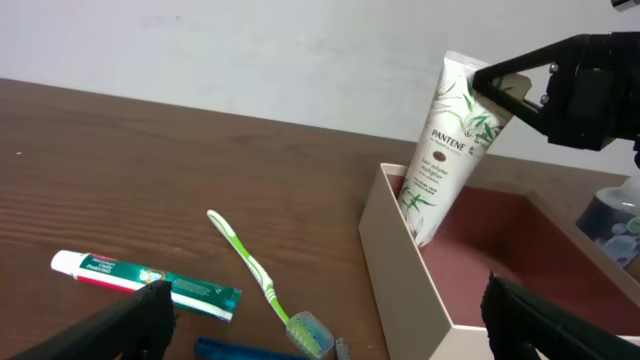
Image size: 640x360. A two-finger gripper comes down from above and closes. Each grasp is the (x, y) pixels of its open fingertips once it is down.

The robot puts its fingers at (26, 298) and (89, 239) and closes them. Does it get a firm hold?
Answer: No

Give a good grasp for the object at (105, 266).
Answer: [[132, 309], [162, 268]]

